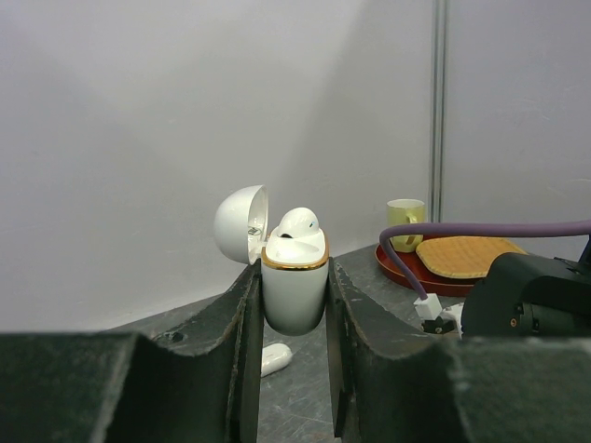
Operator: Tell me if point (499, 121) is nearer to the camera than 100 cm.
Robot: yes
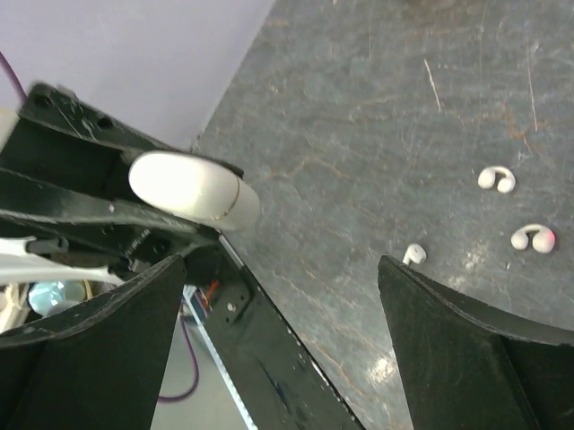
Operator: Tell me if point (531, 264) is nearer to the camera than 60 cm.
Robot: yes
